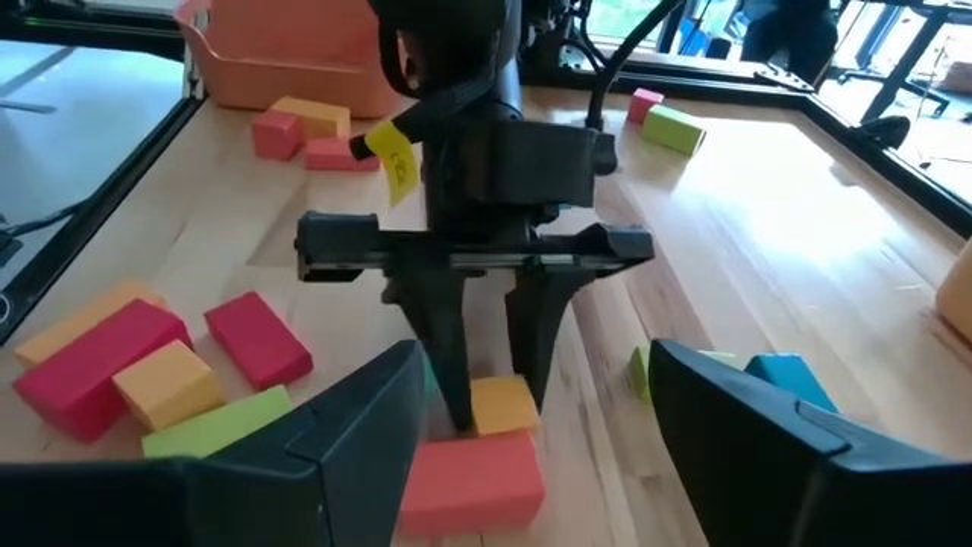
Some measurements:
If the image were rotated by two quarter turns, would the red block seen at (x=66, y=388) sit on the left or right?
Right.

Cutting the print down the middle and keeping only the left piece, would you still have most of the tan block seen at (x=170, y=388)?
Yes.

